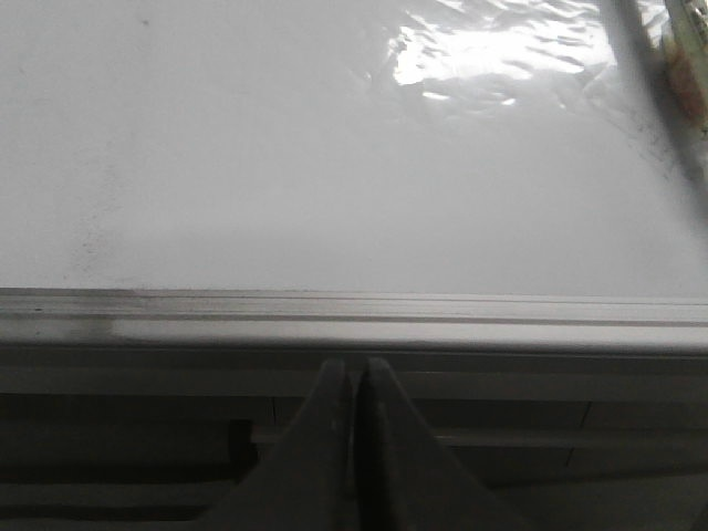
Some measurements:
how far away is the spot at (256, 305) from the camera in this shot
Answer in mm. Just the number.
193

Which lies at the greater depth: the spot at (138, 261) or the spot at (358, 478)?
spot at (138, 261)

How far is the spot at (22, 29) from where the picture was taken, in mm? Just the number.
210

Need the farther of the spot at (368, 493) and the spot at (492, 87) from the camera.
spot at (492, 87)

